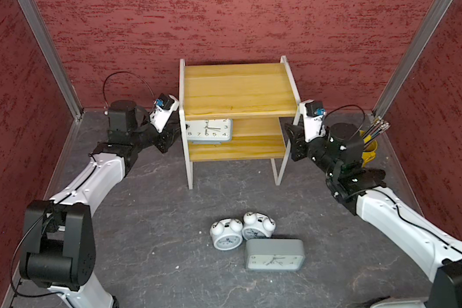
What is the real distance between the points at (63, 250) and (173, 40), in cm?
74.6
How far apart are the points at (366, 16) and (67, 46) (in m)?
0.961
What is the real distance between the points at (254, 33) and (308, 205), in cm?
56.8
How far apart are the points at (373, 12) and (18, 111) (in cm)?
109.2
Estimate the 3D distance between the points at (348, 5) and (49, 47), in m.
0.942
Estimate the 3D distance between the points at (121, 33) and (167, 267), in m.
0.723
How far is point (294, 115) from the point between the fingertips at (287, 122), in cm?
5.3
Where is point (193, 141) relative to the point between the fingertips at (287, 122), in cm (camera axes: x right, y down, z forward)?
-24.9, 5.0, 10.1
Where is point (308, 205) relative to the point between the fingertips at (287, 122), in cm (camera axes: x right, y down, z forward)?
10.3, 24.8, 16.0
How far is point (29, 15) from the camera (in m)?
0.932
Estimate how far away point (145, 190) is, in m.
1.013
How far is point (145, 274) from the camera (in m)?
0.844
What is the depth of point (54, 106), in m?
1.113
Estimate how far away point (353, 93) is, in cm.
121.4
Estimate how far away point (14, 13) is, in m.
0.887
